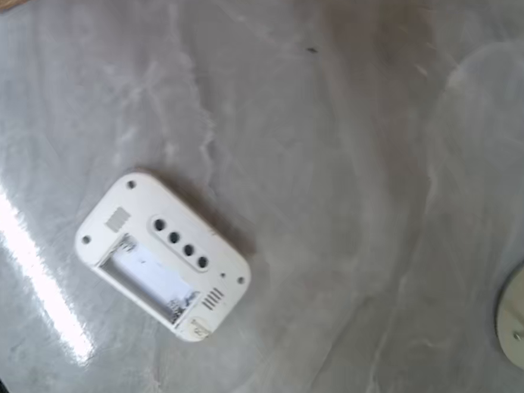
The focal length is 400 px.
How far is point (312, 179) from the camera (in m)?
0.254
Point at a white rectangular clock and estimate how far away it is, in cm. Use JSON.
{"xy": [163, 257], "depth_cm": 21.0}
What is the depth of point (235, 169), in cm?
24.2
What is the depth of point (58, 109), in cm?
21.7
